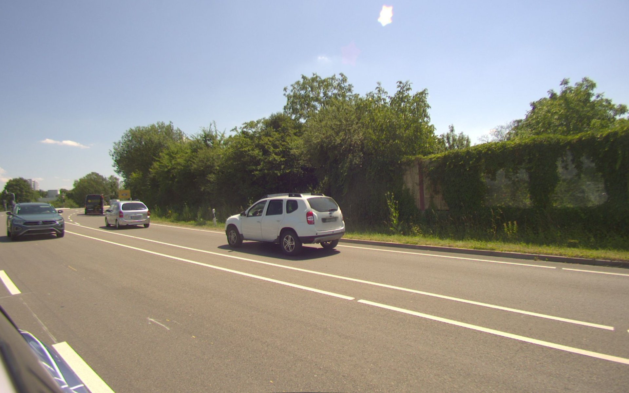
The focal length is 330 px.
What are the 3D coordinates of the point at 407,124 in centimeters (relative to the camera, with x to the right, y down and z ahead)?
(465, -326, 1559)

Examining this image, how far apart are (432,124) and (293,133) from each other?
13.4 metres

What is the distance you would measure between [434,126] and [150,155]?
3945 cm

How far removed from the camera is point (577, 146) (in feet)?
31.5

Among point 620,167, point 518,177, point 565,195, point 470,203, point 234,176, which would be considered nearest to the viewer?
point 620,167

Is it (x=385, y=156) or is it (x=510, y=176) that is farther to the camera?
(x=385, y=156)

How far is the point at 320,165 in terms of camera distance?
20247 millimetres

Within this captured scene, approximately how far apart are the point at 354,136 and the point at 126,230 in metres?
12.9

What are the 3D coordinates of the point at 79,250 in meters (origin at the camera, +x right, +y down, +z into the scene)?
(-7.25, 1.69, 10.28)

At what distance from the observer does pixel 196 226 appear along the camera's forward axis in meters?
19.1

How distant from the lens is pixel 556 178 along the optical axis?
9.89m

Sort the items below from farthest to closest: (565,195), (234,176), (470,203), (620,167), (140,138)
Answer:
(140,138)
(234,176)
(470,203)
(565,195)
(620,167)

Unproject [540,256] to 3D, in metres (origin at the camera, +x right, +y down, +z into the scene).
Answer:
(5.33, 1.37, 7.55)

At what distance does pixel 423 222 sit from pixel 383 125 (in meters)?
4.97

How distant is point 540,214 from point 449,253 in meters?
3.97

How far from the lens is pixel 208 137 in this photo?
1245 inches

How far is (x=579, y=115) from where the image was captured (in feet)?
74.8

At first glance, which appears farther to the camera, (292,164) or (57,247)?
(292,164)

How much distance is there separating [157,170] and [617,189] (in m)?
42.1

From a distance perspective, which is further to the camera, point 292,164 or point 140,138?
point 140,138

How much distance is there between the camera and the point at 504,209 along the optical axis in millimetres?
10925

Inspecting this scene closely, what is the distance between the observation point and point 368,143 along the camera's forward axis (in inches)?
555

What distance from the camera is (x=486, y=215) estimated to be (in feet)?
36.4
